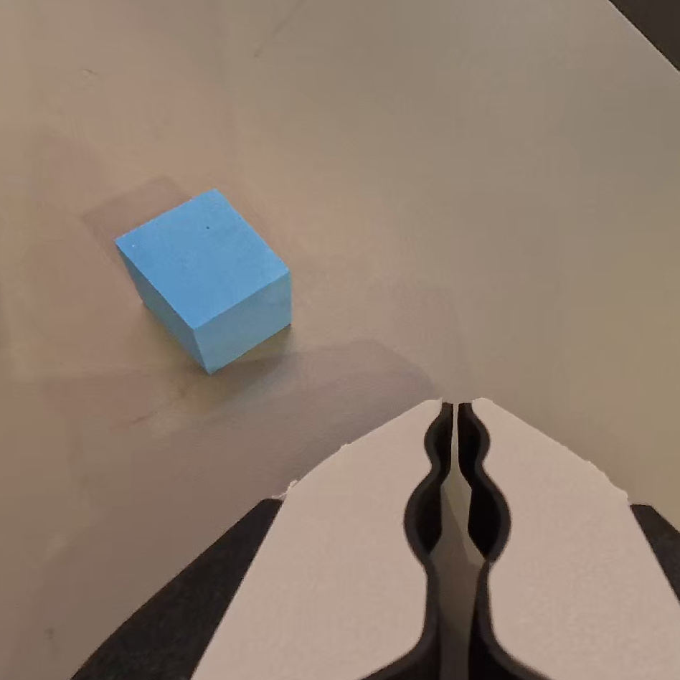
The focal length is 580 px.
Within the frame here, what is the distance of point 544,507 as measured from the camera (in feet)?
0.278

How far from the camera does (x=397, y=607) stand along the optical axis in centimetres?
7.1

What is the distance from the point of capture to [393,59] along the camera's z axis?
20.1cm

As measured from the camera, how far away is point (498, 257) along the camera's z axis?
0.574 feet

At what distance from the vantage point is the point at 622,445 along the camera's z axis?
0.152m

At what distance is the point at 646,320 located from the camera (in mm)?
170

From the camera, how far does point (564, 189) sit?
188mm

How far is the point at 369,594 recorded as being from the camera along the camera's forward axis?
0.073 metres

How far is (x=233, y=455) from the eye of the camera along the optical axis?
0.144 m
